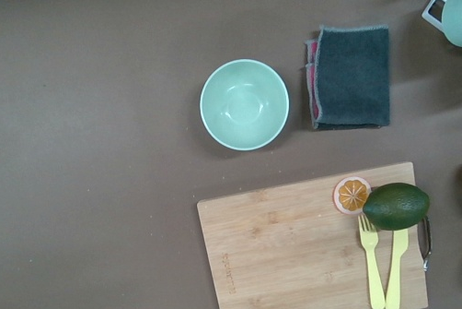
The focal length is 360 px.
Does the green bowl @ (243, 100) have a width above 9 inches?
no
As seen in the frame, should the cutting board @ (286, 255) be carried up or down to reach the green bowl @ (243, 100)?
up
